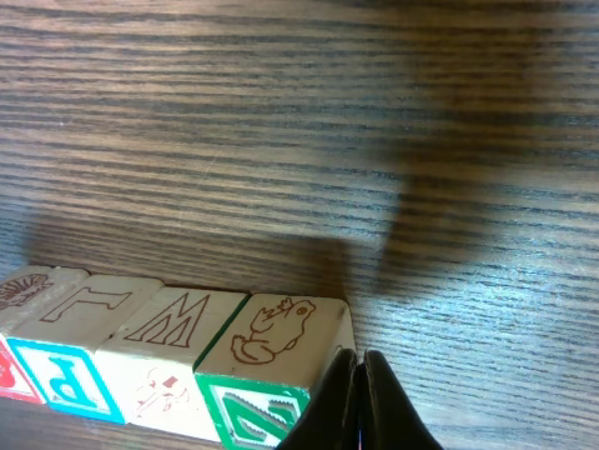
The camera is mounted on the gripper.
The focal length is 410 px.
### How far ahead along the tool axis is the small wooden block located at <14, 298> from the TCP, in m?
It's 0.029 m.

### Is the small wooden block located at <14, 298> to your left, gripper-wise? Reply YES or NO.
YES

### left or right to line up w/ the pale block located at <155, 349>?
From what I can see, left.

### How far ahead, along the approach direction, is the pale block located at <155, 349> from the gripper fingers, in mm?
Approximately 6 mm.

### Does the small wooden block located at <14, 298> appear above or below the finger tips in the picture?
In the picture, the small wooden block located at <14, 298> is above the finger tips.

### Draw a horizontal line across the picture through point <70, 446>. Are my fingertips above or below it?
In the picture, the fingertips are above point <70, 446>.

